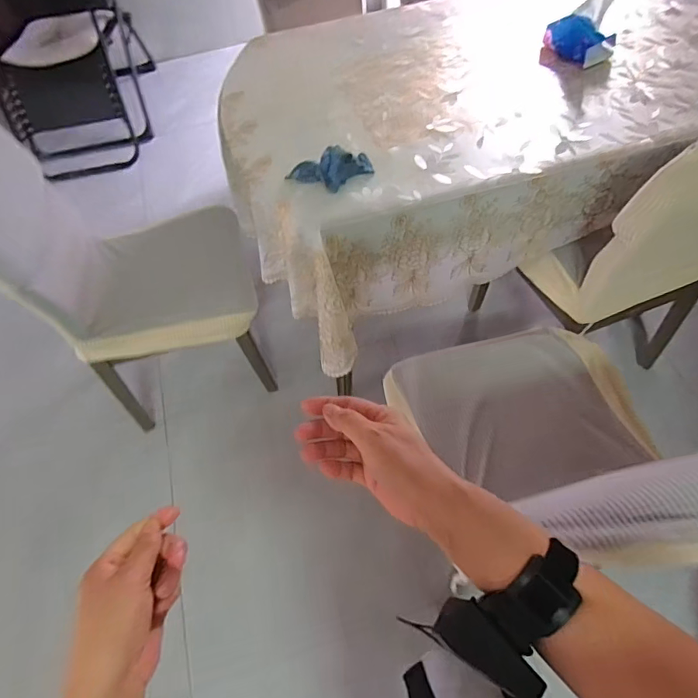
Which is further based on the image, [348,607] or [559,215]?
[348,607]

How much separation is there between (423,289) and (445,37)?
658 mm

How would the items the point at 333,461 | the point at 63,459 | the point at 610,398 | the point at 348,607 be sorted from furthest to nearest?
the point at 63,459, the point at 348,607, the point at 610,398, the point at 333,461

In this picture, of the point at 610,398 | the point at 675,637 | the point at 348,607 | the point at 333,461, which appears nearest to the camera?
the point at 675,637

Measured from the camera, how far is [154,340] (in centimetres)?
117.9

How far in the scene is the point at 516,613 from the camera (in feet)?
0.987

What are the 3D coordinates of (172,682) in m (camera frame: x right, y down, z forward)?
(-0.407, 0.769, 1.091)

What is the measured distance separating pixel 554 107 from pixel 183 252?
90.2cm

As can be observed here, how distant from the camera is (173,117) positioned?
228.7 centimetres

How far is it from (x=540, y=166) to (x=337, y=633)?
47.21 inches

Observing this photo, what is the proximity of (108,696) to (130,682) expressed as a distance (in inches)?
0.61

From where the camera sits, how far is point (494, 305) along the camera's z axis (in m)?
1.806

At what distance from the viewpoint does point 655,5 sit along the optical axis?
117.1 cm

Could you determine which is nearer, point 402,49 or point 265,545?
point 402,49

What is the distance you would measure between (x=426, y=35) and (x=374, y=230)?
0.648m

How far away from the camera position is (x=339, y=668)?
3.893 feet

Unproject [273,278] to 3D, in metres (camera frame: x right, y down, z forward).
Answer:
(-0.182, -0.171, 1.141)

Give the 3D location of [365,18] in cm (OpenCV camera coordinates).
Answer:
(4.4, -87.5, 125.0)

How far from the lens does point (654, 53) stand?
1.059m

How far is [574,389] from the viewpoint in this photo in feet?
2.965

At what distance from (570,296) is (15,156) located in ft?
4.195

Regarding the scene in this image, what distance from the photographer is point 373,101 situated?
1.037m

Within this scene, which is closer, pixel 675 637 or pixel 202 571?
pixel 675 637
